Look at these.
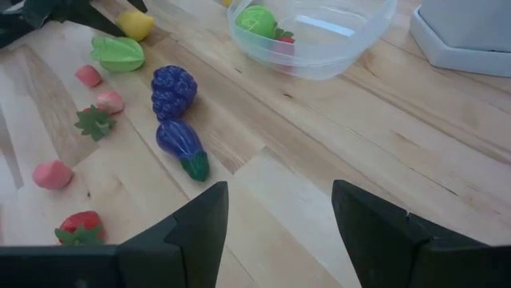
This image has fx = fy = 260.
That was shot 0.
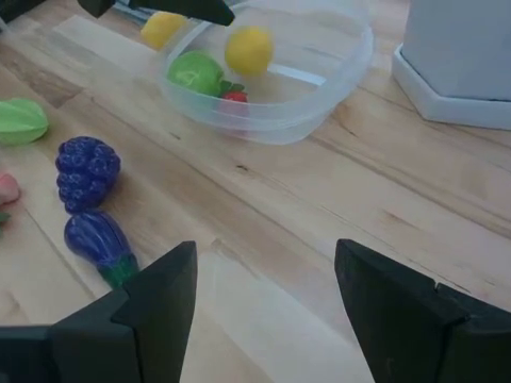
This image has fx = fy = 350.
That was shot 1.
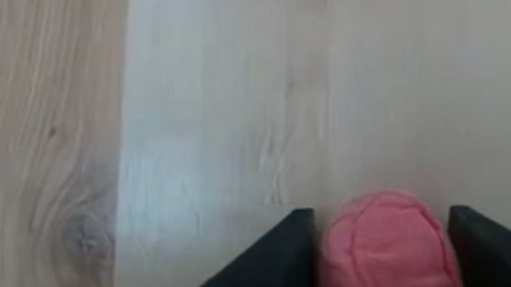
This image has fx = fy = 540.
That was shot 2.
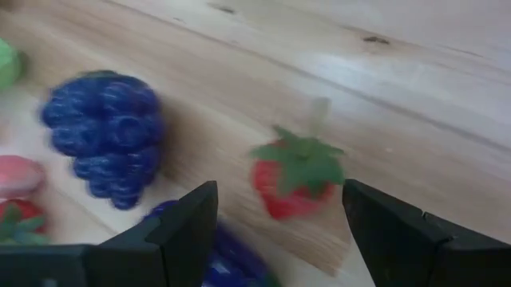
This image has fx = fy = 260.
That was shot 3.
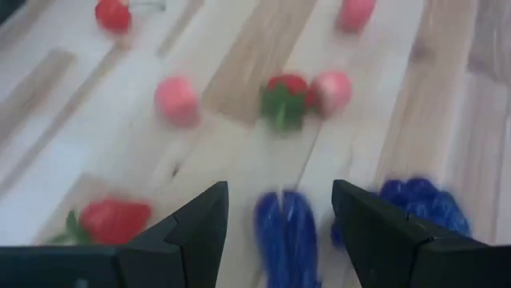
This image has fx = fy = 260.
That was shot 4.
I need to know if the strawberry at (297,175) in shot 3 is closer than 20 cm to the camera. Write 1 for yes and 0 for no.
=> 1
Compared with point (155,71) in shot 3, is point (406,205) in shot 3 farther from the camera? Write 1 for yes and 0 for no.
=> 0
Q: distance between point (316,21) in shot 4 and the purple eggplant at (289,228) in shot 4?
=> About 17.9 cm.
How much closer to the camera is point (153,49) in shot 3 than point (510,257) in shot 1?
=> 6.6 cm.
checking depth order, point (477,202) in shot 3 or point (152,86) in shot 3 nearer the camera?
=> Point (477,202) in shot 3.
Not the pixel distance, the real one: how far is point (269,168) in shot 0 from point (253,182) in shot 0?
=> About 2.0 cm.
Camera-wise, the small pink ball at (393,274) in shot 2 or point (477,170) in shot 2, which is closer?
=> The small pink ball at (393,274) in shot 2.
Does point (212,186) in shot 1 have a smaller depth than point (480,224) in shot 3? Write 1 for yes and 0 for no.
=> 0
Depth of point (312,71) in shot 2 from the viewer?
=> About 11.6 cm.
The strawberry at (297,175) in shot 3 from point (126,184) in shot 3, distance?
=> About 7.6 cm.
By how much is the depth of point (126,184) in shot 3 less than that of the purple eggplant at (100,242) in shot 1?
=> 11.4 cm.
